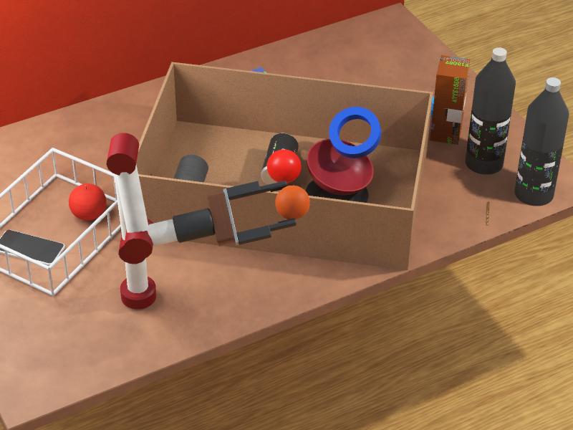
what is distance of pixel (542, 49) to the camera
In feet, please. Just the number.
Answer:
15.1
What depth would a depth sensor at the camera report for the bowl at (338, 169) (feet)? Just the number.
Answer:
10.3
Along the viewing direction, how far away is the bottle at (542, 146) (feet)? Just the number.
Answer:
9.8
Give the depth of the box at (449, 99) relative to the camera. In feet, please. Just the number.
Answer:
10.4
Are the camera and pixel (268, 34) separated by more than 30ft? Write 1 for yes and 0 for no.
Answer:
0
